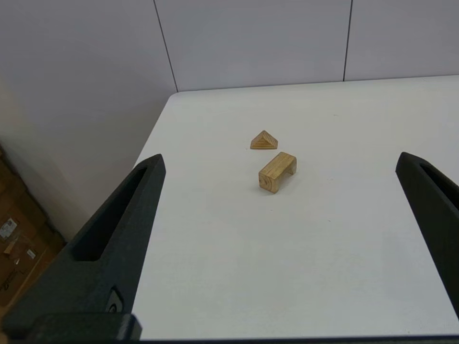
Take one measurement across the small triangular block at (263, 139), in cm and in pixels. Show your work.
Physical span ≈ 4.2 cm
Edges: (252, 139), (276, 139)
Span in pixels = 276 - 252 = 24 px
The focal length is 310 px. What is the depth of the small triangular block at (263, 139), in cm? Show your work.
Depth = focal length × physical span / span in pixels = 310 × 4.2 / 24 = 54.2 cm
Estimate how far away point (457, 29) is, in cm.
64.7
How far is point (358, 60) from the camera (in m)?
0.694
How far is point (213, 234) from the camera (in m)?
0.405
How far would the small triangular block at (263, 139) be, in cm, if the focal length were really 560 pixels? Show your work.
Depth = focal length × physical span / span in pixels = 560 × 4.2 / 24 = 98.0 cm
